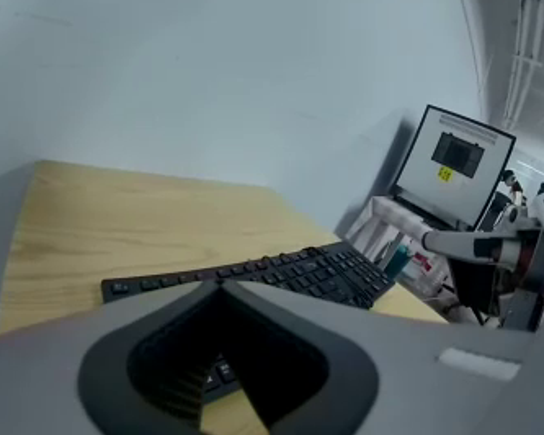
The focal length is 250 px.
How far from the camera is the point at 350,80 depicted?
0.68m

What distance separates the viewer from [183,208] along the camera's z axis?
39.1cm

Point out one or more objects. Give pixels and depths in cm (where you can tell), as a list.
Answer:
- keyboard [299, 270]: 32.6 cm
- monitor [450, 165]

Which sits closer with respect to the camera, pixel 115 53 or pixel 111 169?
pixel 115 53

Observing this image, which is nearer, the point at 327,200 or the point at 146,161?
the point at 146,161

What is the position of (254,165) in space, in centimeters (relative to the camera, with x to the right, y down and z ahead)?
(-4.3, -12.8, 61.0)

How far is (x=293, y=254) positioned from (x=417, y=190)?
37.28 inches

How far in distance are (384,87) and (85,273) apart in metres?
1.03

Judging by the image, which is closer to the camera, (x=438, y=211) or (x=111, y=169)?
(x=111, y=169)

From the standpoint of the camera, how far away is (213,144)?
1.625 ft

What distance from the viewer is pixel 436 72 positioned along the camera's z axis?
1.13 metres

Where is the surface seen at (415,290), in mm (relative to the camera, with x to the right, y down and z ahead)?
(1263, 668, 2146)

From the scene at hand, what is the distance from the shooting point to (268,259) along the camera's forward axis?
32.6 cm

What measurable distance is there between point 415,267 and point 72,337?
2519 mm

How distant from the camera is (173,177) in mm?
467

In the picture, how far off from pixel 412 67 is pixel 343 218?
2.407ft

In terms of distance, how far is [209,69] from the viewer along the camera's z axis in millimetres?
392

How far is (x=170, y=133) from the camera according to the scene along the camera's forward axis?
0.42 m
